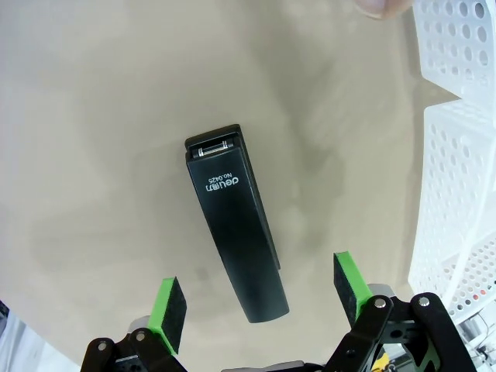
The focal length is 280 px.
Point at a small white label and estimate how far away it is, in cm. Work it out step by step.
Pixel: (222, 181)
Edge pixels: (206, 186), (237, 178)
Apparent span = sqrt((237 - 206)^2 + (186 - 178)^2) = 32 px
Physical span: about 1.6 cm
Depth = focal length * physical span / apparent span = 280 * 1.6 / 32 = 14.0 cm
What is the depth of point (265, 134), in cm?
16.2
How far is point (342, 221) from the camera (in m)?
0.204
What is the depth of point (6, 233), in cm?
16.9
